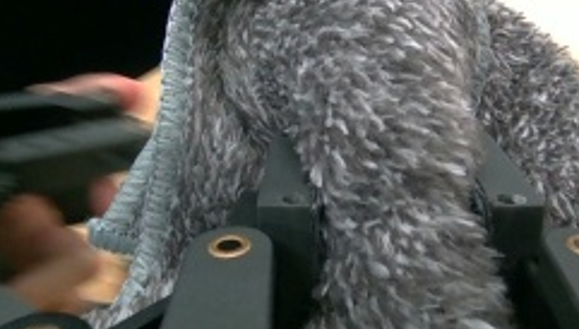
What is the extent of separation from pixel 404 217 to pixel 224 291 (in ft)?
0.090

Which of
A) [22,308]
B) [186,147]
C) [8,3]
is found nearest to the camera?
[186,147]

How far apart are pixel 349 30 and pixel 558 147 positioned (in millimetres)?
58

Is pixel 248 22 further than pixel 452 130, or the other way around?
pixel 248 22

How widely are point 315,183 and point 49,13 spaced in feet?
3.139

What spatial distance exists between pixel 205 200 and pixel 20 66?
0.916 meters

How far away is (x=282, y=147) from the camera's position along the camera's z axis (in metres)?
0.090

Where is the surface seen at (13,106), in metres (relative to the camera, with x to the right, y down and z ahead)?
(-0.096, -0.021, 0.190)

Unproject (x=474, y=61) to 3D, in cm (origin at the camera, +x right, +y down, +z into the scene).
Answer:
(4.0, -2.2, 10.9)

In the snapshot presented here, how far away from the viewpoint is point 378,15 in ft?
0.292

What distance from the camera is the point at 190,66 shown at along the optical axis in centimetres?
10.7

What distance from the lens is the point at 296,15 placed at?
0.096m

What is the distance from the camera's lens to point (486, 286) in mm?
71

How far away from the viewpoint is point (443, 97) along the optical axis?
0.273 ft

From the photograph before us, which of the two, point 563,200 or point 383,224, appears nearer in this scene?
point 383,224

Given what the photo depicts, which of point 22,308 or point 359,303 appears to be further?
point 22,308

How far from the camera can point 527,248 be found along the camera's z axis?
74 millimetres

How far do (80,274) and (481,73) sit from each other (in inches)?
6.61

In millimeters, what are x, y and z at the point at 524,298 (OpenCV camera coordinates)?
(34, 19, 74)

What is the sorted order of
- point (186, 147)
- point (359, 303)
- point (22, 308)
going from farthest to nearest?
1. point (22, 308)
2. point (186, 147)
3. point (359, 303)

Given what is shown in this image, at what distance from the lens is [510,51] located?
124 millimetres

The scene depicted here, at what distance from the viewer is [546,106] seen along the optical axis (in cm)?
11.8

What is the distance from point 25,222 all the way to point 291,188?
0.149 meters
